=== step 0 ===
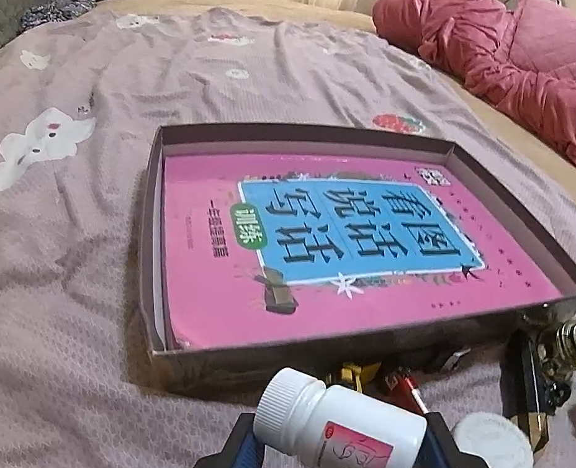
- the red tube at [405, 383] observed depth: 0.173 meters.
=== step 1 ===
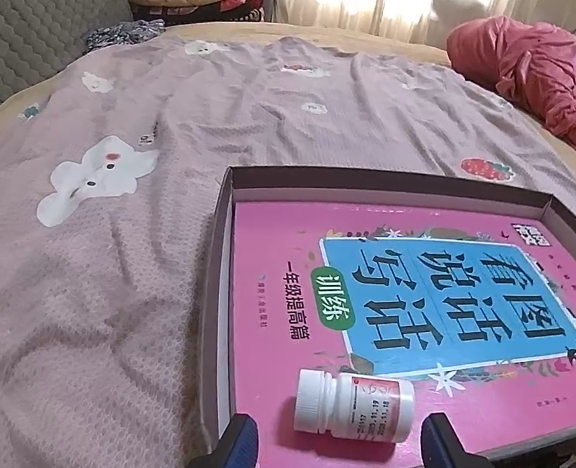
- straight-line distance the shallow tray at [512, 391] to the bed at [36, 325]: 0.268 meters.
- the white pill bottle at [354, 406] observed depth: 0.127 meters.
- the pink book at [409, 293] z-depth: 0.217 meters.
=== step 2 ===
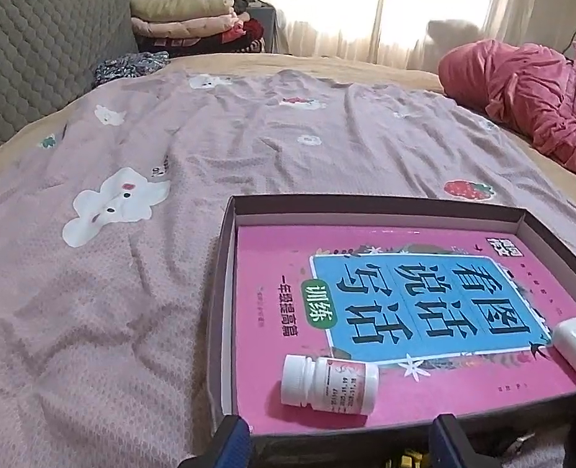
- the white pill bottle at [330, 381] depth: 0.166 meters.
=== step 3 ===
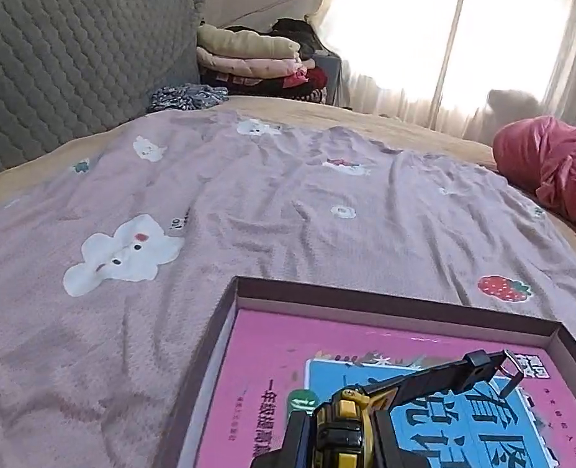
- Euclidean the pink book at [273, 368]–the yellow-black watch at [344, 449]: 0.157 meters.
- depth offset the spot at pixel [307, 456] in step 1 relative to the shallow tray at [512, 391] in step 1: -0.027 meters.
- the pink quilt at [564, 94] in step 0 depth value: 0.648 meters.
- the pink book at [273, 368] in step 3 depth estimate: 0.244 meters.
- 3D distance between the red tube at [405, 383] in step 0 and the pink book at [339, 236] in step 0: 0.115 meters.
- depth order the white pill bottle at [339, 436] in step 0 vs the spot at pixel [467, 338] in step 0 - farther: The spot at pixel [467, 338] in step 0.
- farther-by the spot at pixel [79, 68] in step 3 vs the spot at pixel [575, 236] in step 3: 0.145 meters.
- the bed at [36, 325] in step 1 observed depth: 0.184 meters.
